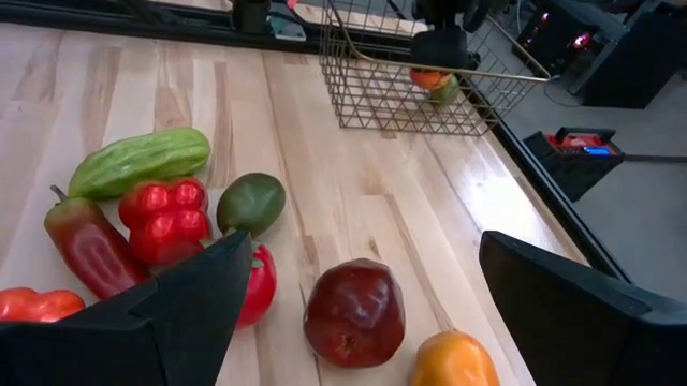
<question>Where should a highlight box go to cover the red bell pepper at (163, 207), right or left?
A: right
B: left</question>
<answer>B</answer>
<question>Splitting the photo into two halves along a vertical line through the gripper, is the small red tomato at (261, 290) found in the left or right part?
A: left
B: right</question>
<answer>A</answer>
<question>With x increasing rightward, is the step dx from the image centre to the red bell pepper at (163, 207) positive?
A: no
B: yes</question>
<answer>A</answer>
